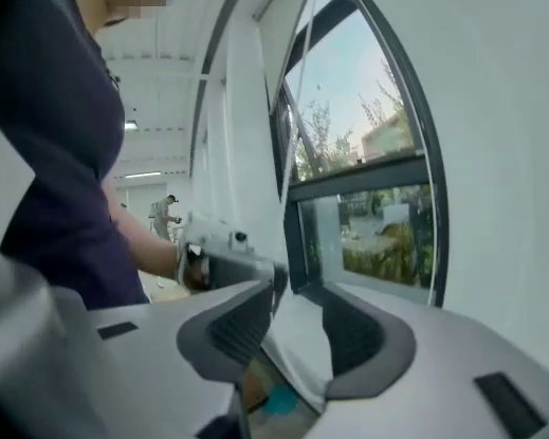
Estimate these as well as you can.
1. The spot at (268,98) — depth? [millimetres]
839 mm
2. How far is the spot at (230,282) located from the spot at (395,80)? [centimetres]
61.8 cm
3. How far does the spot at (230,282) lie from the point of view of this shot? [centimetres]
15.2 cm
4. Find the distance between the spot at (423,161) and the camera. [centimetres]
30.4 cm
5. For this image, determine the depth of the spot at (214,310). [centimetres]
7.1 cm
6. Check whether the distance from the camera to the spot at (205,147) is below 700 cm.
yes
